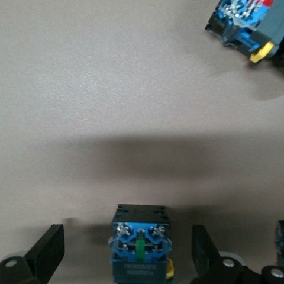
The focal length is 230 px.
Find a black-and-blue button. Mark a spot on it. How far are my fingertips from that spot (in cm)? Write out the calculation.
Where the fingertips would meet: pixel (128, 231), depth ~ 16.4 cm
Black-and-blue button: pixel (139, 239), depth ~ 13.4 cm
Forward = object depth - fingertip depth = 13.4 - 16.4 = -3.0 cm
Right of the fingertips ~ 0.9 cm
Down from the fingertips ~ -0.7 cm
Distance = sqrt(forward**2 + right**2 + down**2) = sqrt((-3.0)**2 + 0.9**2 + (-0.7)**2) = 3.2 cm
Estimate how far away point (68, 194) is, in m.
0.158
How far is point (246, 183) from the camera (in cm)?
16.1
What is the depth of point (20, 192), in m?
0.158
